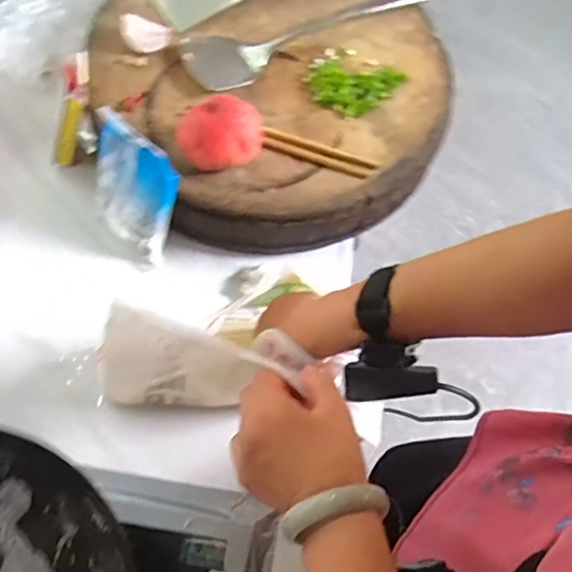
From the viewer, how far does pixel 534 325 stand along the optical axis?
38.4 centimetres

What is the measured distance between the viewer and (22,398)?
61.4 centimetres

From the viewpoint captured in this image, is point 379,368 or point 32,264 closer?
point 379,368

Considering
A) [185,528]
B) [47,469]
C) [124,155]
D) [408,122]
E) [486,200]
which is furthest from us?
[486,200]

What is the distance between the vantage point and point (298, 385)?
0.420 meters

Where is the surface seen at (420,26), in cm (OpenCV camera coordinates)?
(18.9, -36.5, 81.5)

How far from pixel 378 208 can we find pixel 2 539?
51.7 centimetres

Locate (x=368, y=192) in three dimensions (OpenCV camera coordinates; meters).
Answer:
(0.100, -0.113, 0.694)

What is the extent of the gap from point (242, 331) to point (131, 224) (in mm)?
185

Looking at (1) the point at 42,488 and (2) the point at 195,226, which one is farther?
(2) the point at 195,226

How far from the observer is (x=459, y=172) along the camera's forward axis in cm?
183.6

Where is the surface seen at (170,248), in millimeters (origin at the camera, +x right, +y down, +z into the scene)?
(-144, -46, 712)

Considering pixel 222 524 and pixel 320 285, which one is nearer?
pixel 222 524

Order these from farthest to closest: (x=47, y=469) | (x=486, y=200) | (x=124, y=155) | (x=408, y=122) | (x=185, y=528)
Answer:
(x=486, y=200), (x=408, y=122), (x=124, y=155), (x=185, y=528), (x=47, y=469)

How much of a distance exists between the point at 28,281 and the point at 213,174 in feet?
0.855

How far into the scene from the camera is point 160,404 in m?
0.610

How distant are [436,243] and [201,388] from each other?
1238 millimetres

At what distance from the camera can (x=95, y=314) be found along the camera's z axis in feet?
2.189

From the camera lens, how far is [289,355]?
1.589 feet

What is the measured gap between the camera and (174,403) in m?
0.612

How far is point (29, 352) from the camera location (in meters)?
0.645

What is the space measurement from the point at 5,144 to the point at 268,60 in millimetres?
373

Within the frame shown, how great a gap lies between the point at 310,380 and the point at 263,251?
1.040 ft
